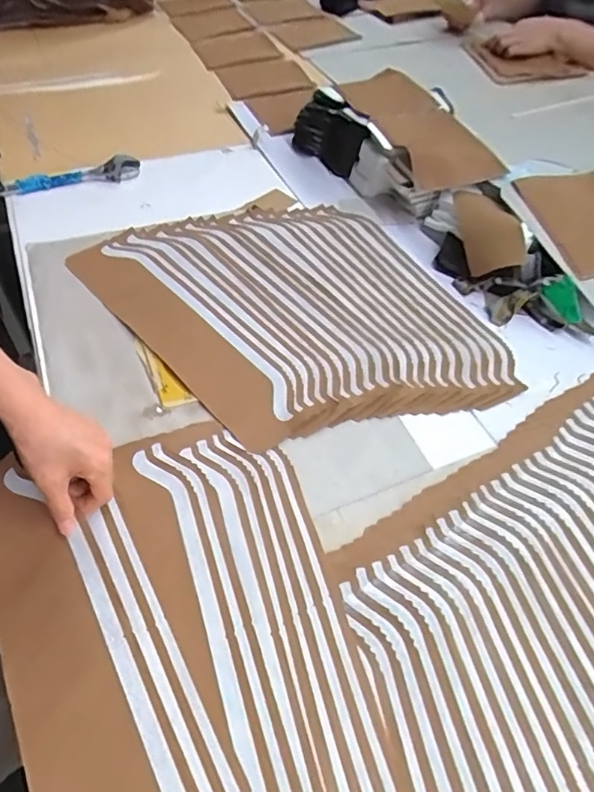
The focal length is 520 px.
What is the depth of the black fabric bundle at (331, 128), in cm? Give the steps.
Opposite edges: (297, 115), (360, 149)
Real size ≈ 12.0 cm
Apparent size = sqrt((360 - 297)^2 + (149 - 115)^2) = 72 px
Distance = focal length * real size / apparent size = 520 * 12.0 / 72 = 86.7 cm
